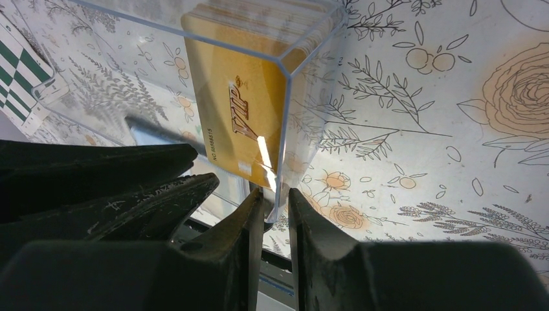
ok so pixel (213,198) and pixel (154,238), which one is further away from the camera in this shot pixel (213,198)
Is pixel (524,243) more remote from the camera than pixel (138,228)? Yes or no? yes
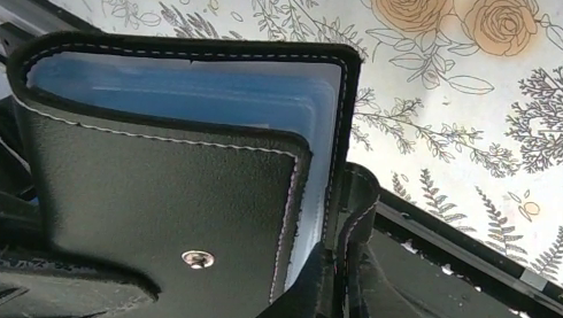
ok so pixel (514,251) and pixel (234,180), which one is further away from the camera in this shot pixel (514,251)
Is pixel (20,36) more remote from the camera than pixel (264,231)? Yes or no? yes
